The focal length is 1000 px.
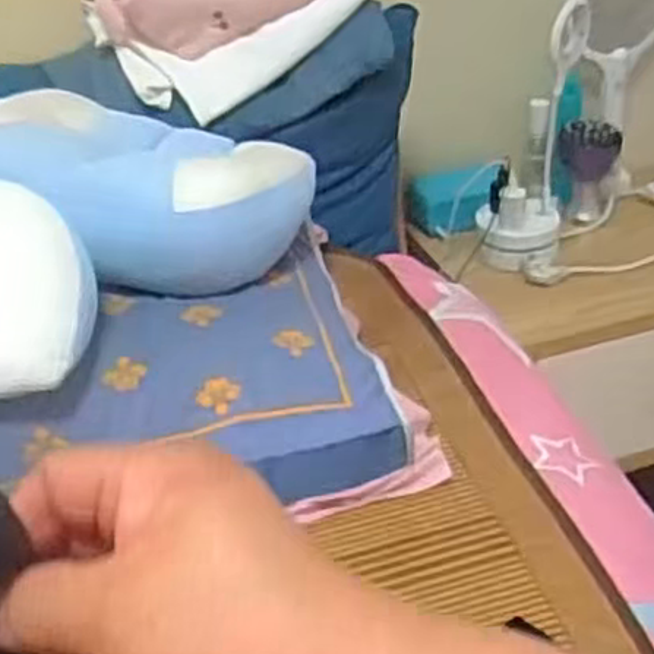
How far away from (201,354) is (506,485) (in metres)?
0.27

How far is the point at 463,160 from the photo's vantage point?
4.916 ft

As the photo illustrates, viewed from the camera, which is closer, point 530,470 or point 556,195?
point 530,470

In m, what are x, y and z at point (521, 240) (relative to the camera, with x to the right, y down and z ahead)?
(0.245, -0.109, 1.258)

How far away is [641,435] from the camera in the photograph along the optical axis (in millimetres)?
1262

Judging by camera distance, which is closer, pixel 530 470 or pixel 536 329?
pixel 530 470

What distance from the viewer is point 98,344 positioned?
2.685ft

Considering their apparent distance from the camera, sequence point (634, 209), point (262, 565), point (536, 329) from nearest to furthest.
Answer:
point (262, 565) < point (536, 329) < point (634, 209)

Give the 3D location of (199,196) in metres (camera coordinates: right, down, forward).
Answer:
(-0.106, -0.108, 0.829)

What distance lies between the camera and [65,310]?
756 millimetres

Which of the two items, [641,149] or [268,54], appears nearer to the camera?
[268,54]

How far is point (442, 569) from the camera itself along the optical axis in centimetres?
75.3

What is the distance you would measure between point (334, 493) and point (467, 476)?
117 millimetres

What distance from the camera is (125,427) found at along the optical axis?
78.0 centimetres

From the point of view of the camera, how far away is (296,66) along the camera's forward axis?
1040mm

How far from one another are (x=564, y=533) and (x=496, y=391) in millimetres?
171

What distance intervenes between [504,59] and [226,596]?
51.80 inches

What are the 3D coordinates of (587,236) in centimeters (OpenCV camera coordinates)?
(35.4, -12.3, 135.4)

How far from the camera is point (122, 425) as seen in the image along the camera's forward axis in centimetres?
78.2

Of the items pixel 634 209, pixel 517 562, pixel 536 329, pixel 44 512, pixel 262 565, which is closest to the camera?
pixel 262 565

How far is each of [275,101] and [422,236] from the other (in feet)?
1.17

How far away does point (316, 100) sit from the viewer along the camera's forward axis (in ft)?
3.43

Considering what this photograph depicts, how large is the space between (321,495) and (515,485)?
0.518ft
